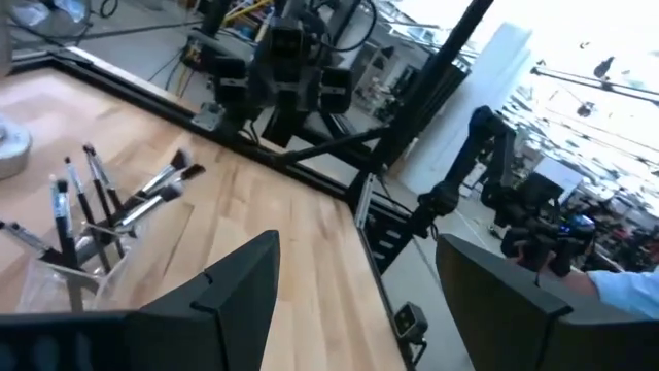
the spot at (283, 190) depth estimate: 72.6 centimetres
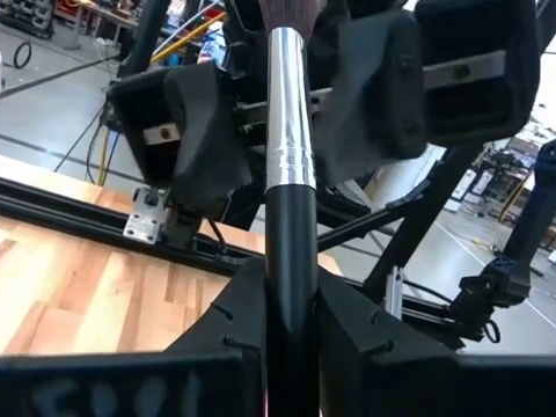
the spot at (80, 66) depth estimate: 445.1 centimetres
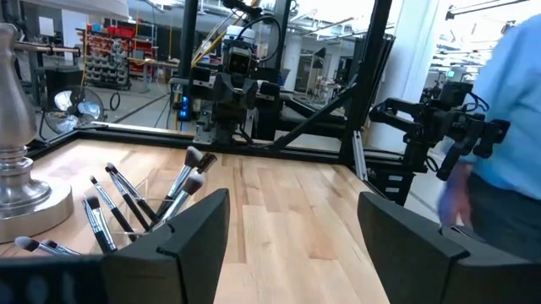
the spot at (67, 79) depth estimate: 313.3 centimetres
